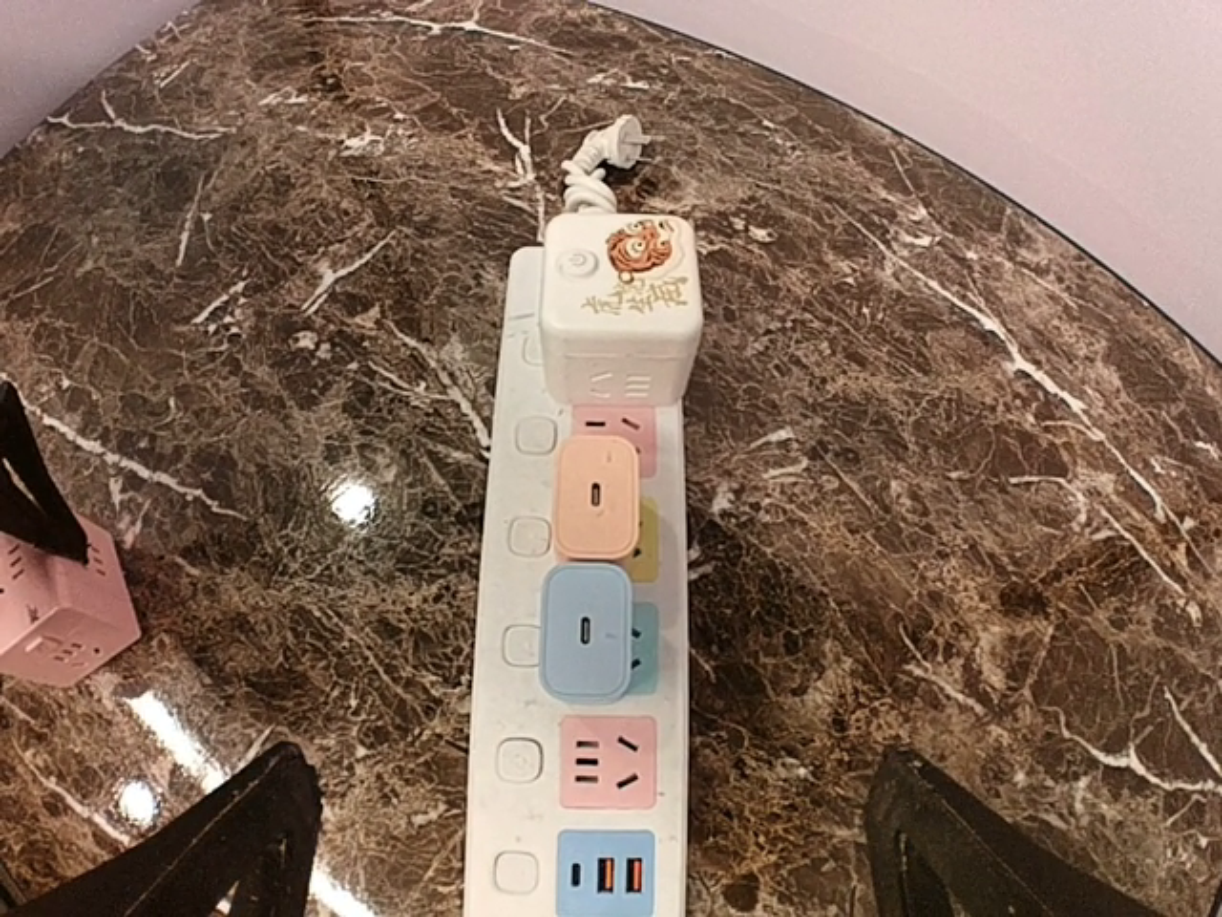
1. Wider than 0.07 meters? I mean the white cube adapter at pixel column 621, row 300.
no
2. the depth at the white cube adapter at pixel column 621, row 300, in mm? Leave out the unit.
220
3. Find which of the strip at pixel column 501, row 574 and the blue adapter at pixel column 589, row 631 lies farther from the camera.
strip
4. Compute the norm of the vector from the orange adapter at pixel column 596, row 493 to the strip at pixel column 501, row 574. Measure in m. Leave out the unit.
0.057
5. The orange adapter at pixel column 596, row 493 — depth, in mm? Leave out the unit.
209
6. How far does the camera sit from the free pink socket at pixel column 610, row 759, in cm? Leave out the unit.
21.4
